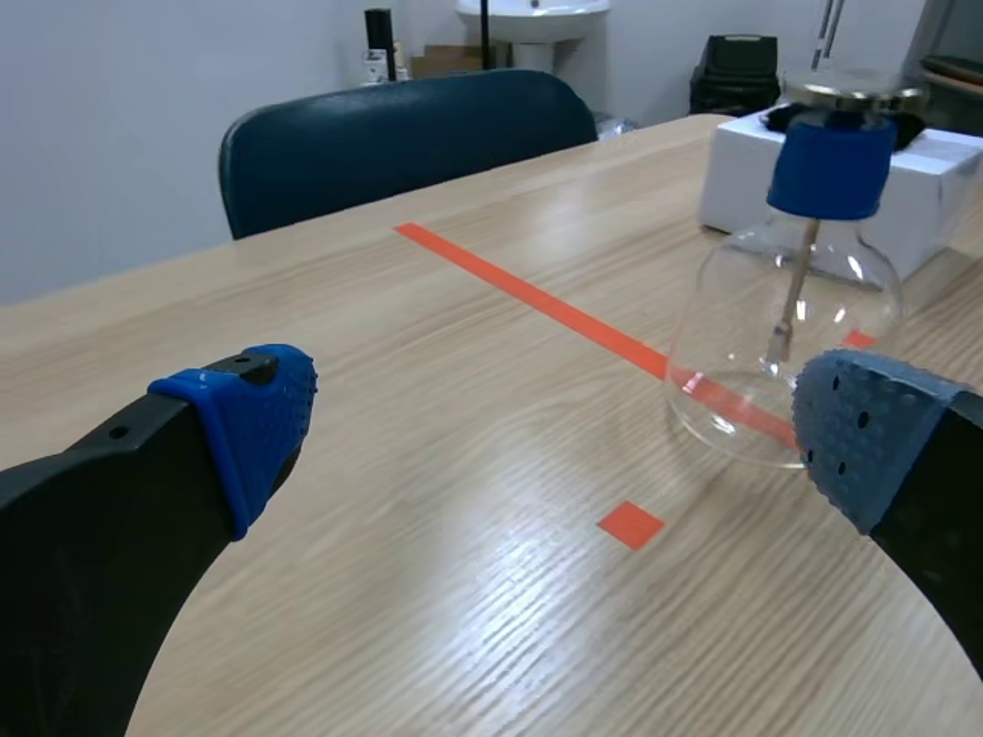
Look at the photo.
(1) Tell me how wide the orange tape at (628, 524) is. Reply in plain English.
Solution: roughly 20 millimetres
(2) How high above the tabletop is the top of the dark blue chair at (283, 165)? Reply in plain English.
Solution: It reaches 72 millimetres.
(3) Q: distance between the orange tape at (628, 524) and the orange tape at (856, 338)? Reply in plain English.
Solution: 114 millimetres or so.
